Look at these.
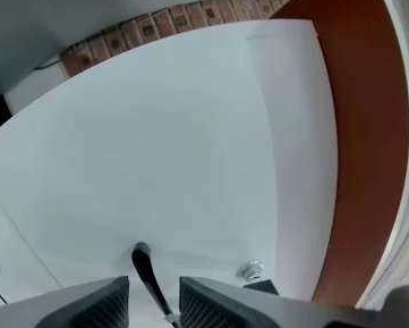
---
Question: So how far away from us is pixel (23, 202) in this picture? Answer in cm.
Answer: Depth: 7.2 centimetres.

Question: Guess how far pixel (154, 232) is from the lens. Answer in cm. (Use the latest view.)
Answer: 10.0 centimetres.

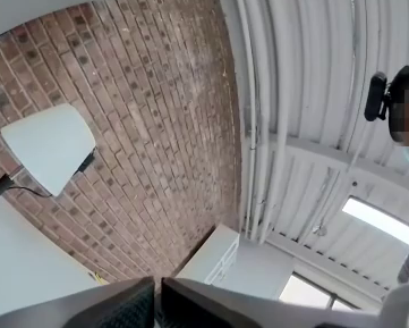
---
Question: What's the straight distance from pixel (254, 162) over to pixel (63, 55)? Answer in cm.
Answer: roughly 198.8 centimetres

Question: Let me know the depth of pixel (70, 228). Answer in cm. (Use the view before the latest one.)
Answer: I'd say 8.4 centimetres.

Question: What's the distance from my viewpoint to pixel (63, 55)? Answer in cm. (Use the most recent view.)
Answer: That's 48.6 centimetres.

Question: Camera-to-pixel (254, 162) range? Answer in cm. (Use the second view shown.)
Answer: I'd say 208.0 centimetres.

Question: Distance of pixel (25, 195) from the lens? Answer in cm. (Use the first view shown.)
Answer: It's about 7.2 centimetres away.

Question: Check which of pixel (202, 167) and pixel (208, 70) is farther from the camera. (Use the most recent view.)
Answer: Pixel (202, 167) lies farther out.

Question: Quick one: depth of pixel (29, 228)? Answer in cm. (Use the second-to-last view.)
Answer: Around 7.5 centimetres.

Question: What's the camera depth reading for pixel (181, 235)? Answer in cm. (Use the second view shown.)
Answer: The camera is 151.4 centimetres from pixel (181, 235).

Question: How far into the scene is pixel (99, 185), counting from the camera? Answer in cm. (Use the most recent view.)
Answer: I'd estimate 73.8 centimetres.

